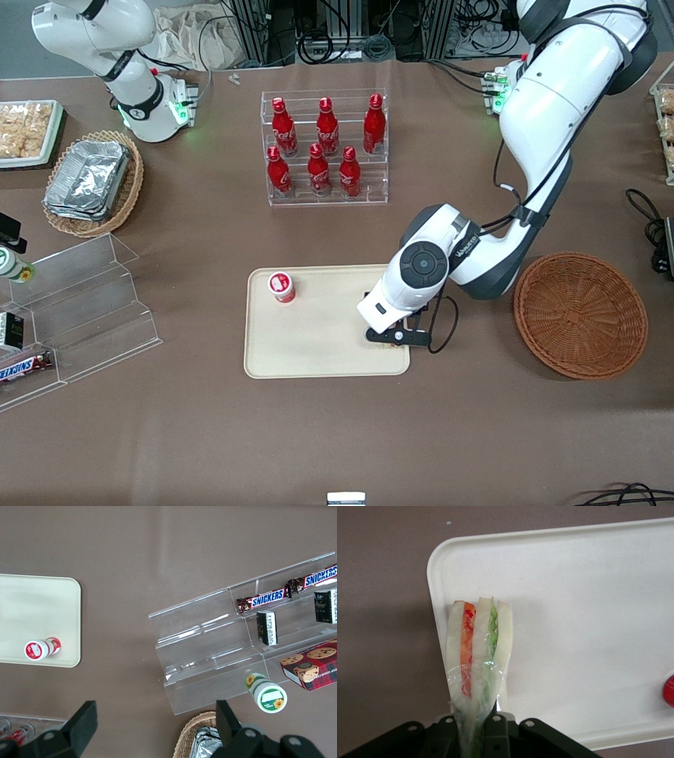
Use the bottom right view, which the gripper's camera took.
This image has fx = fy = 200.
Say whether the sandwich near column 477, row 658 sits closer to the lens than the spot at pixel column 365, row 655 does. yes
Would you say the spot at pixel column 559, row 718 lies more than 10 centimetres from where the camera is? yes
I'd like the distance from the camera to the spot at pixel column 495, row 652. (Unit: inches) 5.3 inches
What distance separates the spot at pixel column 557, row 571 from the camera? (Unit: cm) 21.7 centimetres
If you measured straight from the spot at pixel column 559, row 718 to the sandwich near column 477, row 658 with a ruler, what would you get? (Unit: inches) 7.0 inches
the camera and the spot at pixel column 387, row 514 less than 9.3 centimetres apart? no
